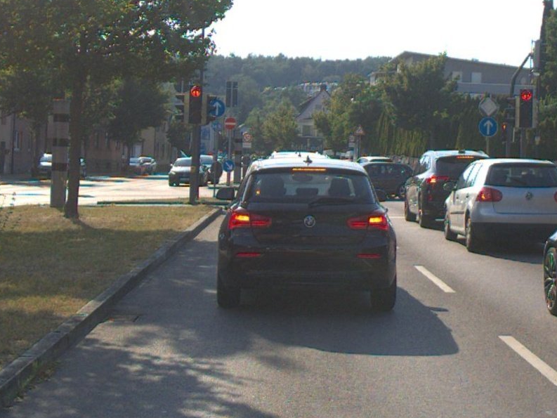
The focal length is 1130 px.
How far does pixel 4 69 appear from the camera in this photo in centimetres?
1335

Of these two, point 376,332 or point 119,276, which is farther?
point 119,276

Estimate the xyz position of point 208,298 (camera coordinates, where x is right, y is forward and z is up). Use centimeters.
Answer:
(-73, 1195, -90)

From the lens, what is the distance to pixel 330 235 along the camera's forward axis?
10625 mm

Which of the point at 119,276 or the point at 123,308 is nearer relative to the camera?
the point at 123,308

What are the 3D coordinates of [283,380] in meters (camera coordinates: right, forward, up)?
(0.04, 7.72, -1.10)

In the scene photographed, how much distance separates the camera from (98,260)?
14.4 metres

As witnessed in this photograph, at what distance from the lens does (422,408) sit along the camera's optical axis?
6.92m

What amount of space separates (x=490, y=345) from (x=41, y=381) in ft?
11.9

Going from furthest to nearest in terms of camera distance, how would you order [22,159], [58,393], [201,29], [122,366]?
[22,159] > [201,29] > [122,366] > [58,393]

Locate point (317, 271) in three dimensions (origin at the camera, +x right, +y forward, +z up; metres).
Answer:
(0.35, 10.28, -0.54)

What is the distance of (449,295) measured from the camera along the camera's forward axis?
12587 mm

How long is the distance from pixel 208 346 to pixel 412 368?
68.1 inches

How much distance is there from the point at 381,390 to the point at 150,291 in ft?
17.9

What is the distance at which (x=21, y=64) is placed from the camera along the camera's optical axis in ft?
42.9

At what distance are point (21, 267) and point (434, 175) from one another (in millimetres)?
12679

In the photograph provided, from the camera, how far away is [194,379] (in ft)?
25.5

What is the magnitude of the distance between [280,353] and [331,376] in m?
0.91

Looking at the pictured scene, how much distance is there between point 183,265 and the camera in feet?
51.1

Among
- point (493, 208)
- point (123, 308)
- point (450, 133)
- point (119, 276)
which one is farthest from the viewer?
point (450, 133)

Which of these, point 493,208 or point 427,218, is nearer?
point 493,208

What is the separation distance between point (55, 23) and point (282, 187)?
3.17 m

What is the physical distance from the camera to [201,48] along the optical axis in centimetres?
2259
